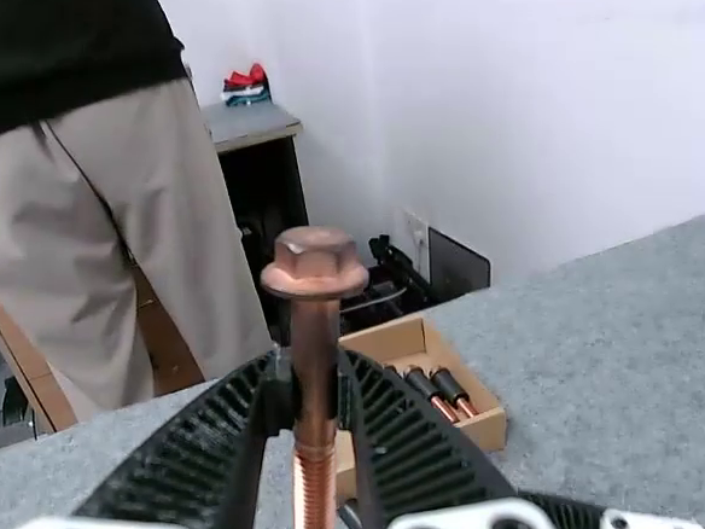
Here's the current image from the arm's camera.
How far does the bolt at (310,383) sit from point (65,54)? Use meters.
0.702m
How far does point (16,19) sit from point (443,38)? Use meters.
0.925m
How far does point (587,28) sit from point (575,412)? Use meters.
0.689m
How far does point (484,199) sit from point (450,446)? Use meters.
1.307m
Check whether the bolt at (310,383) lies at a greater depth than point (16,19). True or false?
false
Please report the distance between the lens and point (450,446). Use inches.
3.8in
